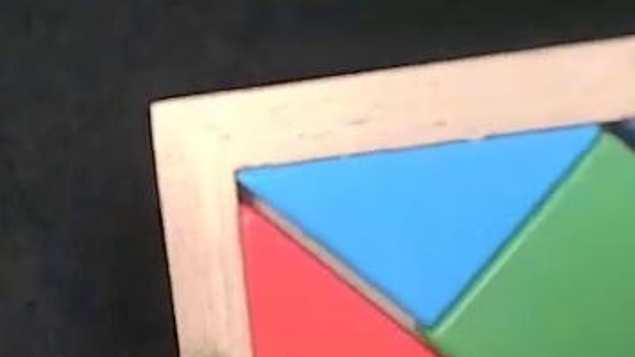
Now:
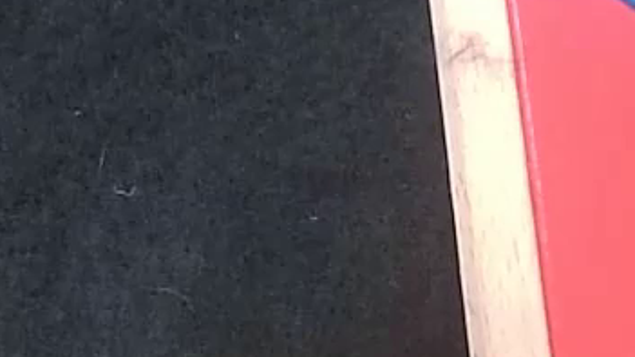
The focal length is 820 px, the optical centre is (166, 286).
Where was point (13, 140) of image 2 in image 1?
out of view
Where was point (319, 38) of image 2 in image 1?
[40, 332]
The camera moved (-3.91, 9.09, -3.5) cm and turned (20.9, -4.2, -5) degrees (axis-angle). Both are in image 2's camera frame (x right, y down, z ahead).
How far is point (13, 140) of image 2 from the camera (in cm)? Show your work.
Match in image 1: out of view, so can't triangulate
Estimated depth ≈ 14.7 cm
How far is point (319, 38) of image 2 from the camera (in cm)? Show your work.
Match in image 1: (40, 332)
Lens distortion: small
With the camera's turn undone = (40, 332) rotated by (-20.9, 4.2, 5) degrees = (75, 641)
Shift in y = 641 − 38 = 603 px
Pixels from centre = 641 − 286 = 355 px
Depth = (focal length × move down − pixels from centre × move ahead) ÷ shift = (820 × 9.09 − 355 × (-3.5)) ÷ 603 = (7453.8 − (-1242.5)) ÷ 603 = 8696.3 ÷ 603 = 14.4 cm
